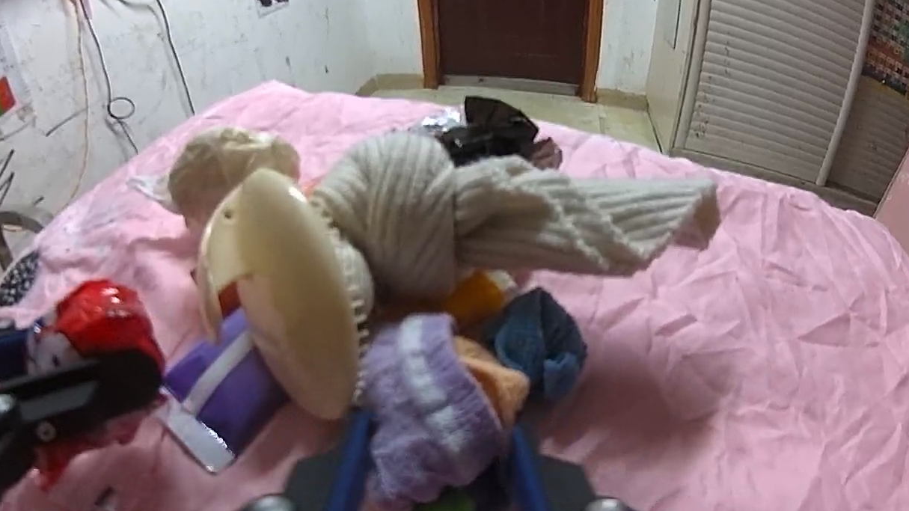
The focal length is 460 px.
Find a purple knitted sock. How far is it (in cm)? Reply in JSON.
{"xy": [438, 432], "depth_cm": 10.5}
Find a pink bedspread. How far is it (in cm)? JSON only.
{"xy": [771, 381], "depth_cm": 14.1}
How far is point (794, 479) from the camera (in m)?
0.11
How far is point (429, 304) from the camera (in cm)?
14.6
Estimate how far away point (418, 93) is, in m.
2.19
